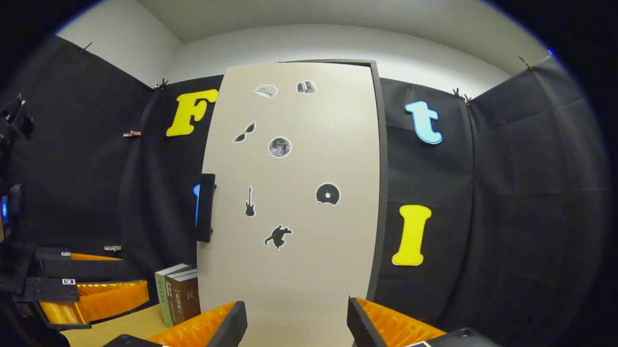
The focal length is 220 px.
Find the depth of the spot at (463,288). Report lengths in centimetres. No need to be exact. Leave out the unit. 64
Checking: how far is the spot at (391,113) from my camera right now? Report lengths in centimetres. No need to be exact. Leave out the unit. 94
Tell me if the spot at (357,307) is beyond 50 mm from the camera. Yep
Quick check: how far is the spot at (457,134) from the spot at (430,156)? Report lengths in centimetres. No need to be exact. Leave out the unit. 25
